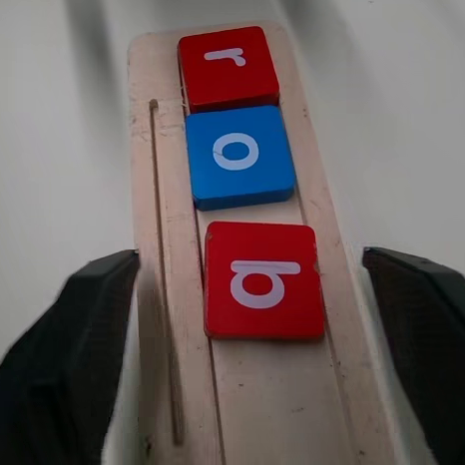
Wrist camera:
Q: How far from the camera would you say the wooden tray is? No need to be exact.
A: 9 centimetres
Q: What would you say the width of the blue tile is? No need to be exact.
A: 3 centimetres
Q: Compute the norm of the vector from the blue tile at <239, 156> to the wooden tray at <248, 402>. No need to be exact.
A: 6 centimetres
